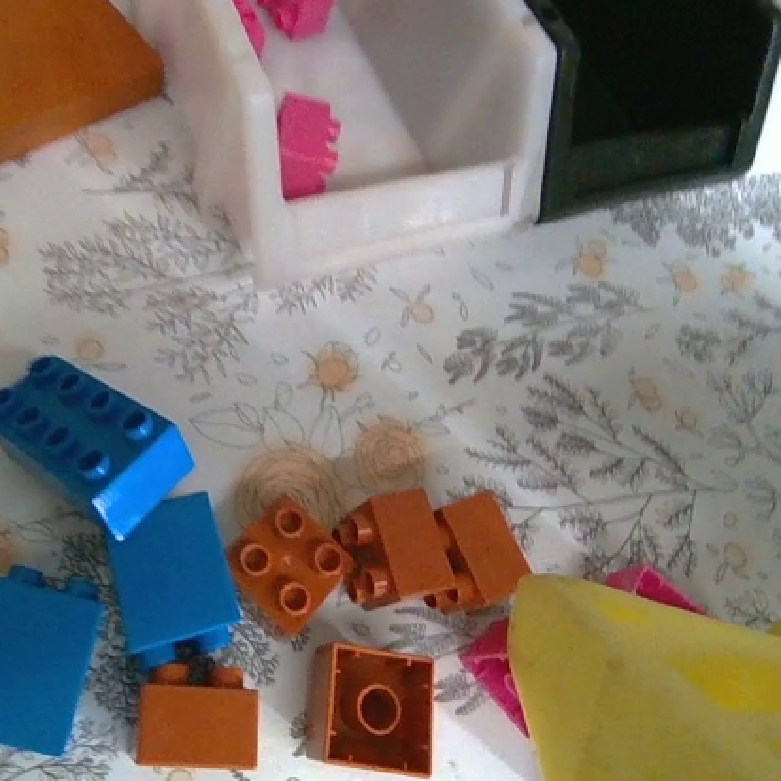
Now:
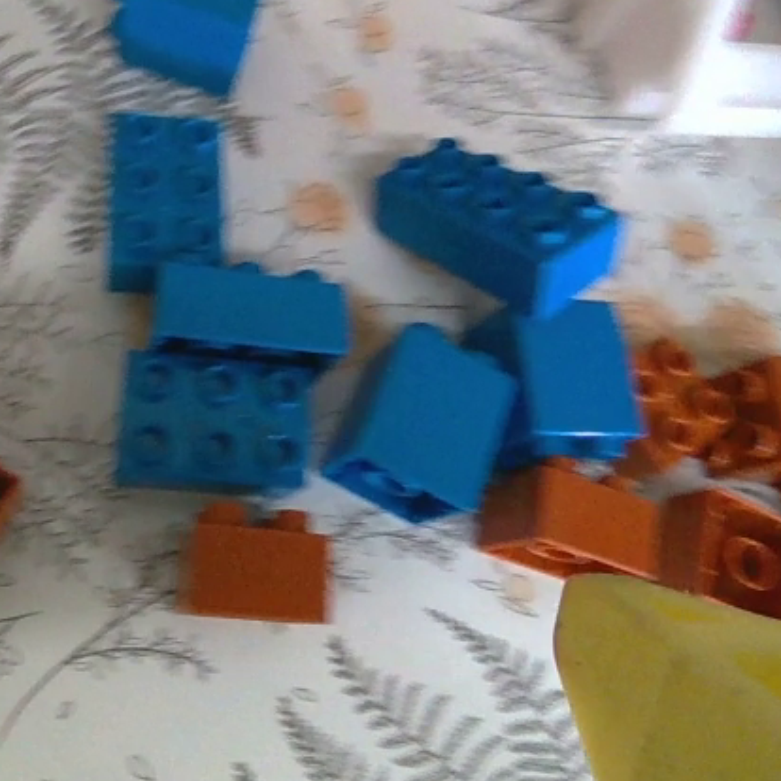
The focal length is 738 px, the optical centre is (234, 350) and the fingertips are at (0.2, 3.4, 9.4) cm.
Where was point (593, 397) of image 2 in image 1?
[184, 598]
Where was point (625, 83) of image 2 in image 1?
[239, 238]
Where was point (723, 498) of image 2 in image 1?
[342, 652]
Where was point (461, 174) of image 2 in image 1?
[36, 405]
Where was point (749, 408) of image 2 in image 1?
[364, 551]
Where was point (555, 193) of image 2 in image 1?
[118, 409]
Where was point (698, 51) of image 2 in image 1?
[258, 223]
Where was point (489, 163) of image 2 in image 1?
[71, 382]
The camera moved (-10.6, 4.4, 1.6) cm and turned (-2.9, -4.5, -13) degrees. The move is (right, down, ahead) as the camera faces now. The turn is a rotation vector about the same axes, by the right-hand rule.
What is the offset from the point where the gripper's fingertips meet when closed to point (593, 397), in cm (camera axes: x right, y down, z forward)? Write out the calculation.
In image 1: (184, 598)
Lens distortion: small
Without the rotation = (184, 598) rotated by (2.9, 4.5, 13) degrees = (193, 546)
Disparity in x = 193 - 593 = -400 px
Pixels from centre = 193 - 234 = -41 px
Depth = (focal length · move right - pixels from centre · move ahead) / disparity = (738 · (-10.6) - (-41) · 1.6) / (-400) = (-7822.8 - (-65.6)) / (-400) = -7757.2 / (-400) = 19.4 cm
Right of the camera = (x - centre x) · depth / focal length = (593 - 234) · 19.4 / 738 = 9.4 cm
Down from the camera = (y - centre y) · depth / focal length = (397 - 350) · 19.4 / 738 = 1.2 cm
Offset = (right, down, depth) - fingertips = (9.4, 1.2, 19.4) - (0.2, 3.4, 9.4) = (9.2, -2.2, 10.0) cm
Between the fingers? no
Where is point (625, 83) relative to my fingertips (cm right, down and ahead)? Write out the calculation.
In image 1: (239, 238)
Lens distortion: small
Without the rotation = (239, 238) rotated by (2.9, 4.5, 13) degrees = (327, 210)
Disparity in x = 327 - 625 = -298 px
Pixels from centre = 327 - 234 = 93 px
Depth = (focal length · move right - pixels from centre · move ahead) / disparity = (738 · (-10.6) - 93 · 1.6) / (-298) = (-7822.8 - 148.8) / (-298) = -7971.6 / (-298) = 26.8 cm
Right of the camera ≈ 14.4 cm
Down from the camera ≈ -9.8 cm
Offset = (right, down, depth) - fingertips = (14.4, -9.8, 26.8) - (0.2, 3.4, 9.4) = (14.2, -13.2, 17.4) cm
Between the fingers? no
